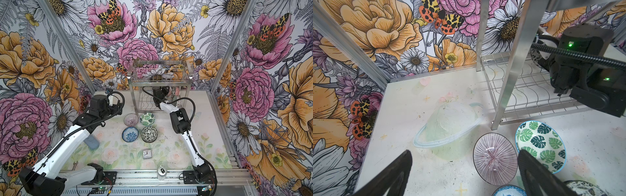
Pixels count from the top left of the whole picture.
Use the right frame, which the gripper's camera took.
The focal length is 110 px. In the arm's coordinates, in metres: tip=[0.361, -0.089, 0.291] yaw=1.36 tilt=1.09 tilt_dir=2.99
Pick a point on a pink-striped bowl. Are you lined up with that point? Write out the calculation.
Pink-striped bowl: pixel (494, 158)
Going straight down, the gripper lands at: (474, 172)
Offset right in the picture ≈ 0.063 m
Offset up in the picture ≈ 0.031 m
Picture right, in the arm's axes = (cos(yaw), sin(yaw)) = (cos(1.36), sin(1.36)) = (0.209, 0.978)
Picture up, in the arm's axes = (-sin(yaw), cos(yaw)) = (-0.978, 0.209)
Move = offset right · picture right + offset up · picture up = 0.063 · (0.209, 0.978) + 0.031 · (-0.978, 0.209) = (-0.017, 0.068) m
New position = tip + move = (0.361, -0.089) + (-0.017, 0.068) = (0.344, -0.021) m
Length of the move = √((-0.017)² + 0.068²) = 0.070 m
Lined up (within 0.02 m)? 0.070 ≥ 0.02, so no
